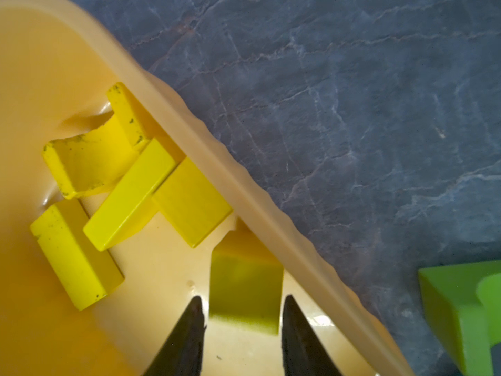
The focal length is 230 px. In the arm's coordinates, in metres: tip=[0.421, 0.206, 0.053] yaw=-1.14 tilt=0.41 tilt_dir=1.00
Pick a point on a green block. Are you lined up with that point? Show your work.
Green block: at (498, 308)
Where the gripper would land: (241, 312)
Gap right in the image: about 0.103 m
Gap up in the image: about 0.001 m
Image right, in the arm's axes = (cos(yaw), sin(yaw)) = (cos(-1.14), sin(-1.14)) = (0.418, -0.909)
Image up, in the arm's axes = (-sin(yaw), cos(yaw)) = (0.909, 0.418)
Move = gap right * image right + gap up * image up = 0.103 * (0.418, -0.909) + 0.001 * (0.909, 0.418) = (0.044, -0.093) m
Target = tip + move = (0.421, 0.206) + (0.044, -0.093) = (0.465, 0.113) m
Length of the move = sqrt(0.044^2 + (-0.093)^2) = 0.103 m
Lined up (within 0.02 m)? 0.103 >= 0.02, so no
